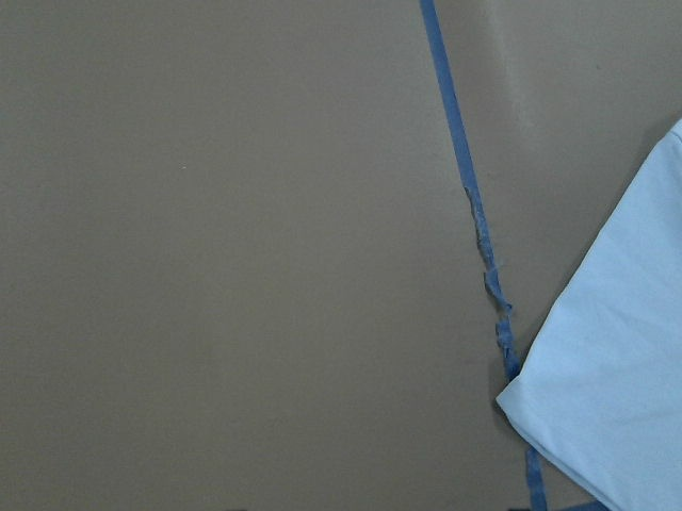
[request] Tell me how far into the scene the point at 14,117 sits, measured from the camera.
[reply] 12.1 inches
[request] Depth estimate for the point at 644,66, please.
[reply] 14.8 inches
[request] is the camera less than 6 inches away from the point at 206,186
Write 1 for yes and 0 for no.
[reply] 0
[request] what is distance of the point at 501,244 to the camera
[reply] 12.8 inches
